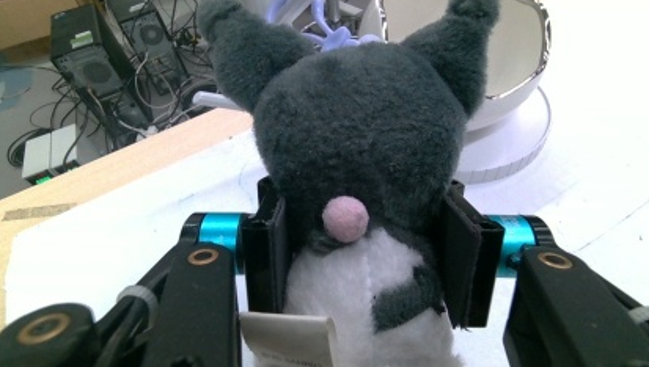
depth separation the surface at (469,82) to the surface at (588,234) - 0.137 m
nearer the camera, the surface at (21,52) or the surface at (360,311) - the surface at (360,311)
less depth (the surface at (46,143) vs the surface at (308,301)) - the surface at (308,301)
the surface at (21,52) distance from the surface at (46,143) - 1.158 m
the surface at (65,61) camera range - 1.105 m
